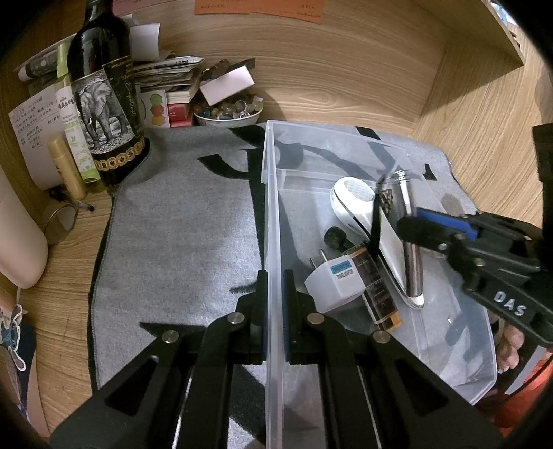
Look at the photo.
Please tell me the depth of the spot at pixel 302,354 as seen from the camera. (in meters)
About 0.063 m
Estimate how far from the lens the spot at pixel 129,350 is. (in meters)
About 0.110 m
Is distance camera to the spot at pixel 251,150 smaller than 0.46 m? Reply YES or NO.
YES
Does the camera see the spot at pixel 423,269 from a shorter distance than the spot at pixel 108,145? Reply YES or NO.
NO
Which is the closer of the two, the spot at pixel 218,137 or the spot at pixel 199,228?
The spot at pixel 199,228
dist the spot at pixel 108,145 to the spot at pixel 199,228 in meters?
About 0.131 m
